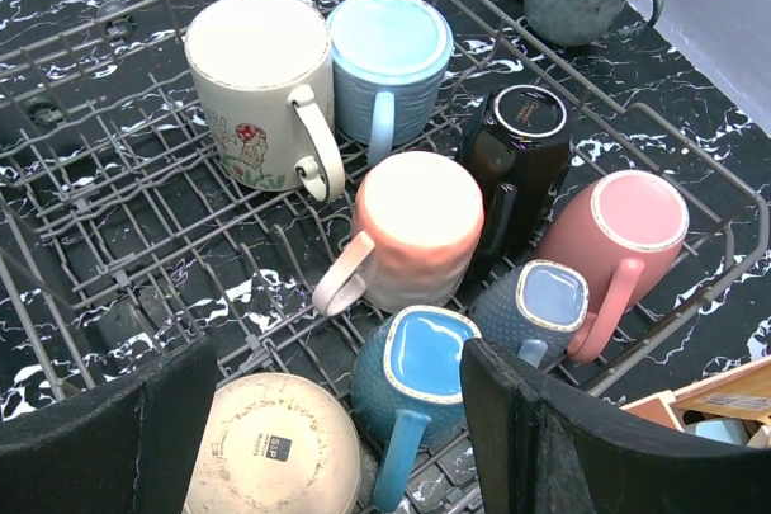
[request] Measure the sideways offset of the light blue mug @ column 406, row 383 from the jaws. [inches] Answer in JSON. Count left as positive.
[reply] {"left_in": -1.1}
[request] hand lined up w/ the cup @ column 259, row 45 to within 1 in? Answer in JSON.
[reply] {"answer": false}
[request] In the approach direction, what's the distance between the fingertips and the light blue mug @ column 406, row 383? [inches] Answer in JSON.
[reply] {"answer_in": 1.6}
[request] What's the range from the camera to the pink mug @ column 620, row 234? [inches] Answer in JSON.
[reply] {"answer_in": 11.4}
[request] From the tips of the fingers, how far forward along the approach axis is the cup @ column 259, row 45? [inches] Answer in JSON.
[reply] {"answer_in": 10.4}
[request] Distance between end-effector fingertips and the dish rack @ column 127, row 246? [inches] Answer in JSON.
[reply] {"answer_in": 12.8}
